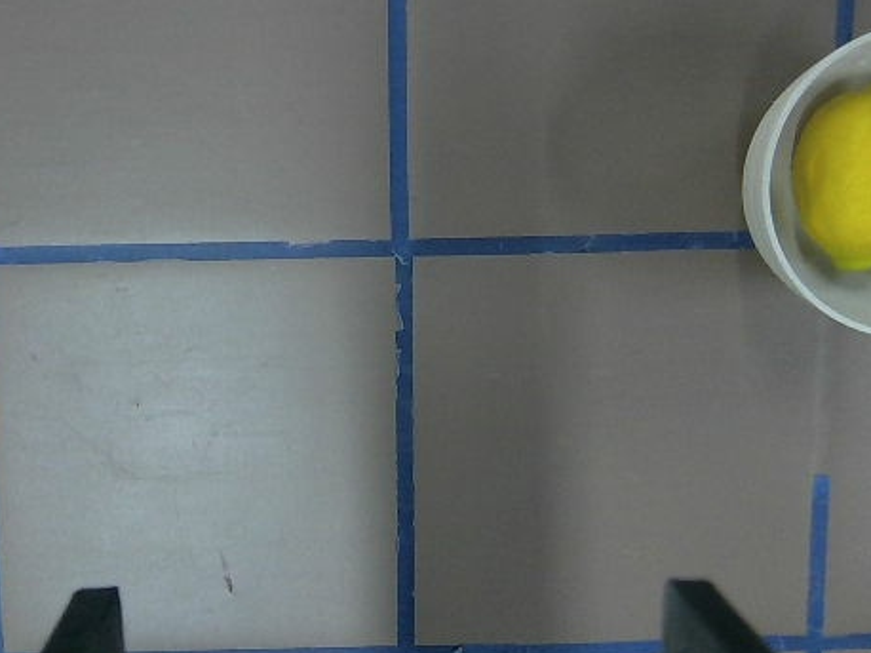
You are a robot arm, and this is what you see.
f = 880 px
Measured at the fingertips, my distance to the lemon near x=856, y=168 is 0.399 m.
